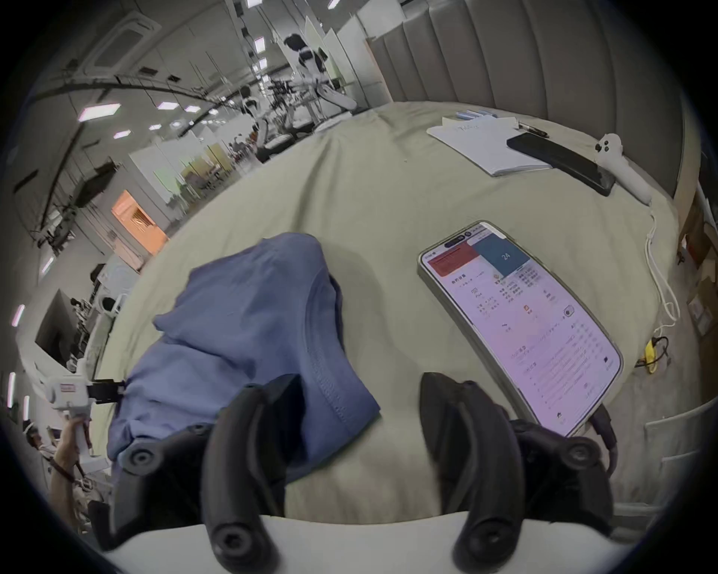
distance from camera to the surface at <351, 430> (cm)? No need to be exact. 10 centimetres
Depth to the surface at <463, 128>, please. Measure in cm. No need to be exact. 28 centimetres
The surface at <524, 310> is less than 20 centimetres from camera, true? Answer yes or no. yes
From where this photo was taken, how far away is the surface at <306, 171> (cm)? No need to be exact. 41 centimetres
Tell me how far into the scene the surface at <341, 276> sits, measured from the camera. Measure in cm. No need to be exact. 18 centimetres
What's the length of the vector from the surface at <404, 137> to the surface at <524, 310> (cm)? No need to be exact. 38 centimetres
